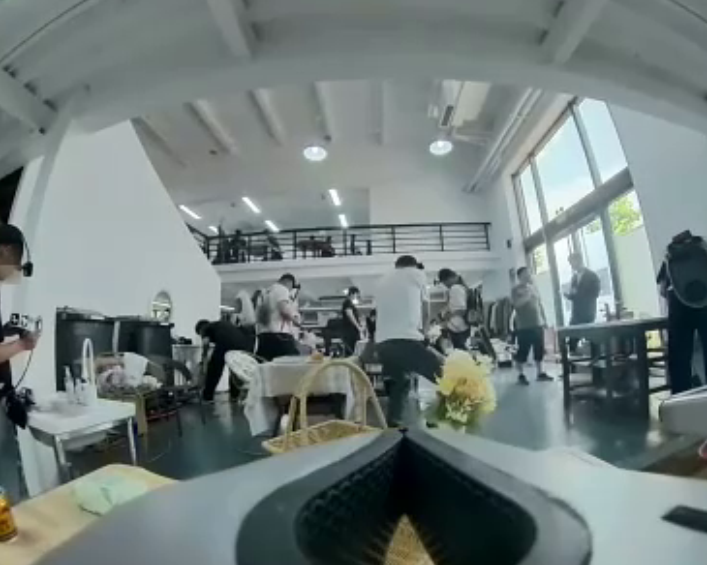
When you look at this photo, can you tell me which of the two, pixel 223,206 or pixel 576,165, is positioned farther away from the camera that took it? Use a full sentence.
Between pixel 223,206 and pixel 576,165, the more distant from the lens is pixel 223,206.
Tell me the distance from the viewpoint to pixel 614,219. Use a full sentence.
From the look of it, pixel 614,219 is 3.03 meters from the camera.
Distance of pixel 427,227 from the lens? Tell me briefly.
The depth of pixel 427,227 is 5.98 meters.
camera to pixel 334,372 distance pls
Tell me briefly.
The camera sees pixel 334,372 at a depth of 1.73 meters.
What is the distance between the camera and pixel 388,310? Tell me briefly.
Pixel 388,310 appears at a camera distance of 2.04 meters.
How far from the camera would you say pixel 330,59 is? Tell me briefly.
In camera coordinates, pixel 330,59 has a depth of 1.41 meters.
